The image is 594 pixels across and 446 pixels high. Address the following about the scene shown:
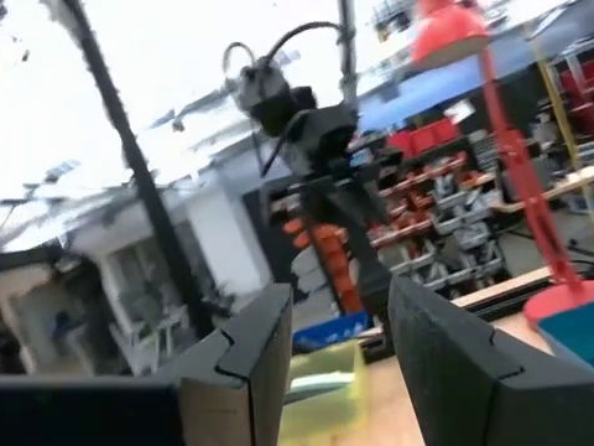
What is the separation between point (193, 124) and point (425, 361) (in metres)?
5.129

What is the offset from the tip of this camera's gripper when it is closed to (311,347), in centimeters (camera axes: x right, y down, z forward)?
(1.8, 23.1, 68.9)

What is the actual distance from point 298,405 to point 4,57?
3.437 meters

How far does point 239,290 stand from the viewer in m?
5.142

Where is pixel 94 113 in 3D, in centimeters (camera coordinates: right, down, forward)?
(-200.4, -108.5, 393.7)

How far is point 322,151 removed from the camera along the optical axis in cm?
45.7

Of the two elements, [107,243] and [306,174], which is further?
[107,243]

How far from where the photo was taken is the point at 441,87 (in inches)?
176.17

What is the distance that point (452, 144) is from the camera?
8.340ft

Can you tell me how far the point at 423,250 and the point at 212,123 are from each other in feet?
10.810

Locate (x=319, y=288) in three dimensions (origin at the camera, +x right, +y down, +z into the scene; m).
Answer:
(0.193, 0.546, 3.343)

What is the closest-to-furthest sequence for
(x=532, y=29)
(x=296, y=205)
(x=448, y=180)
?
(x=296, y=205) < (x=448, y=180) < (x=532, y=29)

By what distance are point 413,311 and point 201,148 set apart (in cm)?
522.7

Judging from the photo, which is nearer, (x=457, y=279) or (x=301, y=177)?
(x=301, y=177)

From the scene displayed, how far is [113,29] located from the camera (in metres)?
3.262

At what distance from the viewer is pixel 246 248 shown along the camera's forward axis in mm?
5140

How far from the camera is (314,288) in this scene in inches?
132.21

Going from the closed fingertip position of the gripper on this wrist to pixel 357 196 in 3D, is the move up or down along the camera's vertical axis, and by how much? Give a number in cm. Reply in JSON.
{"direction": "up", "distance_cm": 5.1}

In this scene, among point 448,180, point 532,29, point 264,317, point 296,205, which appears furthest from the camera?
point 532,29

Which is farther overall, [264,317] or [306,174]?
[306,174]

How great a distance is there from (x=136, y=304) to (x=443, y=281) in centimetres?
356.9

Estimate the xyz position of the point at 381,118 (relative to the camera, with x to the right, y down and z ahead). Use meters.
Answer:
(0.990, -1.219, 4.648)

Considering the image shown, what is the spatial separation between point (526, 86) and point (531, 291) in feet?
14.799

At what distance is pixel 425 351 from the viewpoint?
81mm

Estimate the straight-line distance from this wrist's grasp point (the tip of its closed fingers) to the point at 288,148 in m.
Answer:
0.404

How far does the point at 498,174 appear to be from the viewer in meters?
2.660

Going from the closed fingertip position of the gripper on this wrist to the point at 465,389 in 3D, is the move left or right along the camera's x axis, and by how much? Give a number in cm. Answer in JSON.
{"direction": "right", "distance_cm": 1.7}
